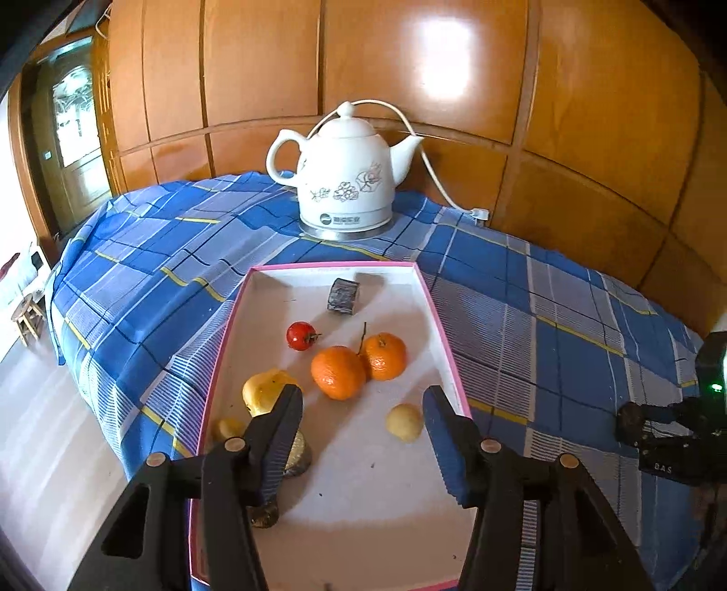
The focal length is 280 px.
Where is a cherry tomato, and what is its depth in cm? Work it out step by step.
Position in the image: (301, 335)
Opposite edges: (289, 346), (311, 325)
Size in pixels = sqrt((311 - 289)^2 + (346 - 325)^2) = 30 px
Physical size ≈ 2.8 cm
Depth = focal length * physical size / size in pixels = 280 * 2.8 / 30 = 26.1 cm
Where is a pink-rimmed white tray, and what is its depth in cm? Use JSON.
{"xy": [372, 518], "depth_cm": 15.2}
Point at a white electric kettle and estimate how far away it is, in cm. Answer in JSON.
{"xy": [349, 173], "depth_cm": 33.3}
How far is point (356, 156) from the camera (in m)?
0.33
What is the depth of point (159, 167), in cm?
72.8
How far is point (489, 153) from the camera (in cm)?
40.1
